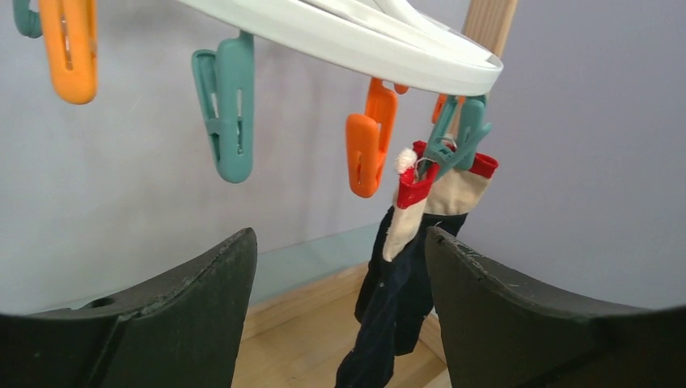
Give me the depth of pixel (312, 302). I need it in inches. about 22.1 inches
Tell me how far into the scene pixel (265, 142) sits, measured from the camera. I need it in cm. about 57.4 centimeters
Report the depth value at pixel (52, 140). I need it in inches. about 16.0 inches
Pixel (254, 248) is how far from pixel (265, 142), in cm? about 45.0 centimeters
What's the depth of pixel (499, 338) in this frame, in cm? about 8.0 centimeters
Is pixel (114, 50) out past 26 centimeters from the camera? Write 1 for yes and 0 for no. 1
